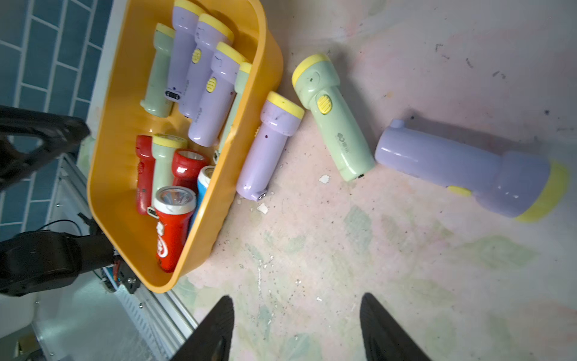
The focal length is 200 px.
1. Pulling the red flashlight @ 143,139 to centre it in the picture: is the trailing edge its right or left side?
left
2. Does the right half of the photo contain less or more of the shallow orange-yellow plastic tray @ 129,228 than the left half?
less
